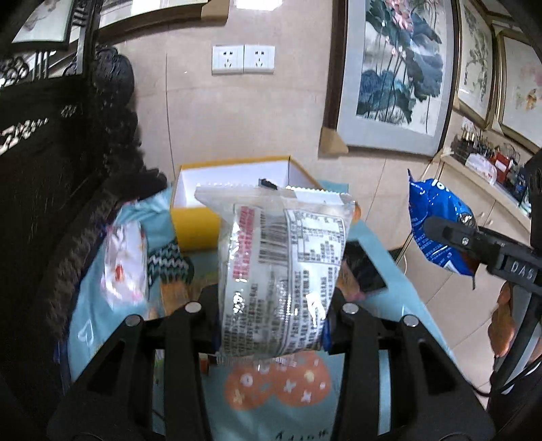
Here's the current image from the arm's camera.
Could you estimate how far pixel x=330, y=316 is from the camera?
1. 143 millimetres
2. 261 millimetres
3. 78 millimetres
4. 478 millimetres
3. 78 millimetres
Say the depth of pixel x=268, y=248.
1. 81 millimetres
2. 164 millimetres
1. 81 millimetres
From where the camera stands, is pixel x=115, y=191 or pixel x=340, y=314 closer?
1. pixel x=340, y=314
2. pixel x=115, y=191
1. pixel x=340, y=314
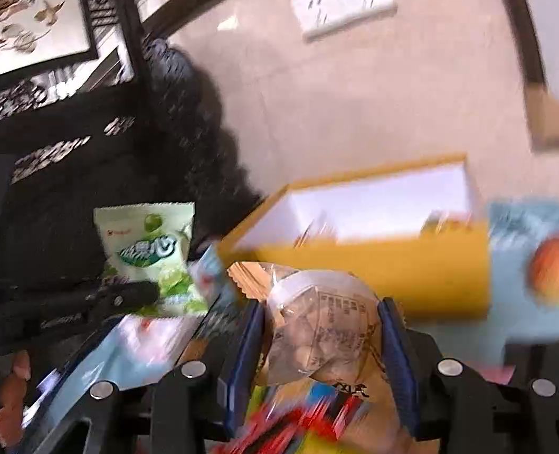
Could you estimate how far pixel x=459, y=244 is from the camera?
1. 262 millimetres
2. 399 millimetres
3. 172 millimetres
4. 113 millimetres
1. 262 millimetres
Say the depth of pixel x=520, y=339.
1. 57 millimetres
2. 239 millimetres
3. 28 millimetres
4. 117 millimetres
2. 239 millimetres
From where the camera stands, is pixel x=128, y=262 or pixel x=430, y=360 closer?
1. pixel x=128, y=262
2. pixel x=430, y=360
2. pixel x=430, y=360
